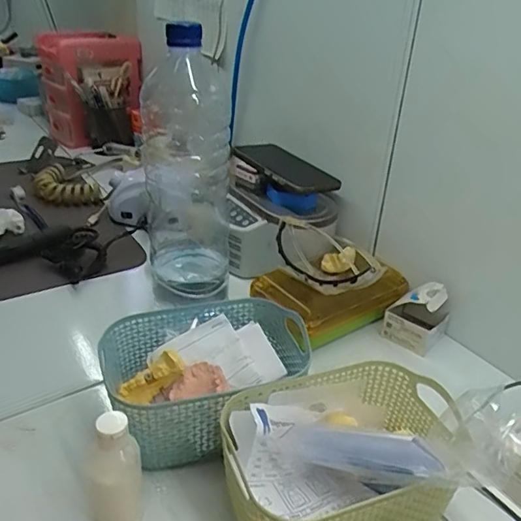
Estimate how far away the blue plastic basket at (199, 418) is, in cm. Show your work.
Edge pixels: (109, 399), (311, 349)
Physical size: about 18.6 cm
Size in the image = sqrt((311 - 109)^2 + (399 - 349)^2) = 208 px
Focal length: about 510 px
Distance from the camera = focal length * physical size / size in the image = 510 * 18.6 / 208 = 45.6 cm
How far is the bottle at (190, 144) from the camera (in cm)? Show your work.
Edge pixels: (187, 23), (187, 296)
Physical size: about 28.3 cm
Size in the image = 296 - 23 = 273 px
Distance from the camera = focal length * physical size / size in the image = 510 * 28.3 / 273 = 52.9 cm
